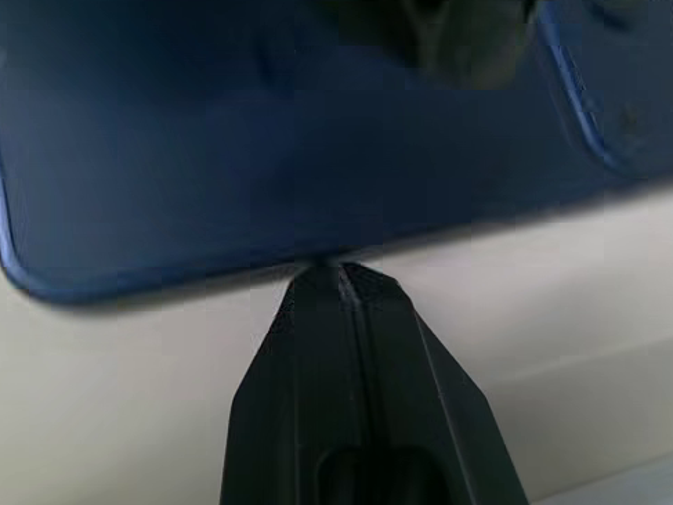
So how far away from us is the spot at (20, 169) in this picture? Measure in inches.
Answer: 3.5 in
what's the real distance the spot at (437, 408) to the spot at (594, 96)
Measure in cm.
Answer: 9.1 cm
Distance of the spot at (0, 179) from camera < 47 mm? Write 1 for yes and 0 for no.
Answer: 0
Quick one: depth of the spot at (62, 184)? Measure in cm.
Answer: 8.9 cm
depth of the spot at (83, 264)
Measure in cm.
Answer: 8.8 cm
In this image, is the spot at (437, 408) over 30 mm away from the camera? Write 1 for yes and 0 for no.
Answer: 1
